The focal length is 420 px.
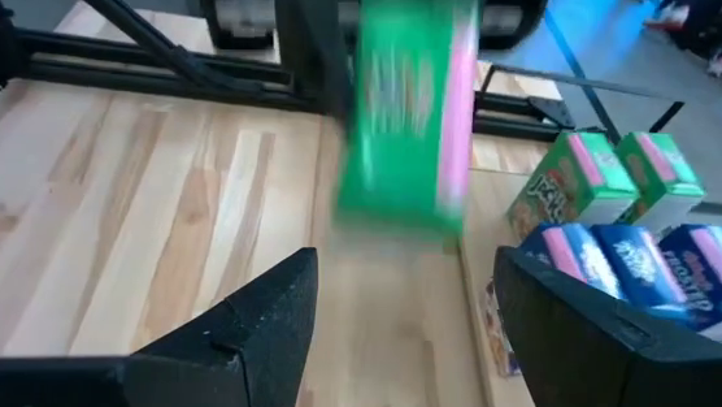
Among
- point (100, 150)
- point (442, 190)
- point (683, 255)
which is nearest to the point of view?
point (442, 190)

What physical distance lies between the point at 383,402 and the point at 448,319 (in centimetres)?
10.3

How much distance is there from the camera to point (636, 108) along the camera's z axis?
2239 millimetres

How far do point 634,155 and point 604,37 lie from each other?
115.49 inches

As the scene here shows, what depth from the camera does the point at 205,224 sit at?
0.439 m

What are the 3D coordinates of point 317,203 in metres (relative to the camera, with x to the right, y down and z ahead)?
(-0.048, 0.000, 0.477)

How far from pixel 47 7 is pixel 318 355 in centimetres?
60.8

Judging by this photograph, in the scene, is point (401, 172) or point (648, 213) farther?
point (648, 213)

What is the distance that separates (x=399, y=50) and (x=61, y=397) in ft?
0.379

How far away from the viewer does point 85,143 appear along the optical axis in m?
0.477

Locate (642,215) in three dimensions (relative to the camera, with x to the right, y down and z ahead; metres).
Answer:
(0.244, 0.010, 0.355)

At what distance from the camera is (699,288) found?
0.295m

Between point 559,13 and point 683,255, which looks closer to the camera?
point 683,255

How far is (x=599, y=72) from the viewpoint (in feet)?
7.950

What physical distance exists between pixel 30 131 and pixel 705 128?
9.492 ft

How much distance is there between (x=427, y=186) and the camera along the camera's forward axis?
0.121 meters

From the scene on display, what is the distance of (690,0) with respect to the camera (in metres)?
2.655

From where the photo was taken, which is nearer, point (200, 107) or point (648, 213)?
point (648, 213)

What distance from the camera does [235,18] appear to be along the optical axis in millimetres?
225

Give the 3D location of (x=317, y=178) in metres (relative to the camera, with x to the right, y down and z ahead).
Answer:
(-0.050, -0.029, 0.498)

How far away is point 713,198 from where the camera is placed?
1.868 meters

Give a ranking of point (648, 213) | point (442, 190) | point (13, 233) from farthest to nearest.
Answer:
point (13, 233), point (648, 213), point (442, 190)

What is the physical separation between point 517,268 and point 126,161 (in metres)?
0.483
